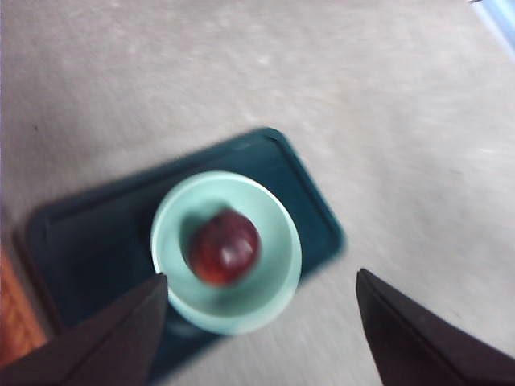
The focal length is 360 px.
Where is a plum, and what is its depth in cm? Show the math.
Location: (225, 247)
Edge pixels: (197, 276), (251, 222)
Span in the image = √((251 − 197)² + (276 − 222)²) = 76 px
Physical span ≈ 6.3 cm
Distance = focal length × physical span ÷ span in the image = 360 × 6.3 ÷ 76 = 29.8 cm
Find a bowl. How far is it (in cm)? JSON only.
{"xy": [284, 234], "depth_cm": 32.6}
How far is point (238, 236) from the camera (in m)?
0.298
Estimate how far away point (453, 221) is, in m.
0.484
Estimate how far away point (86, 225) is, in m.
0.307
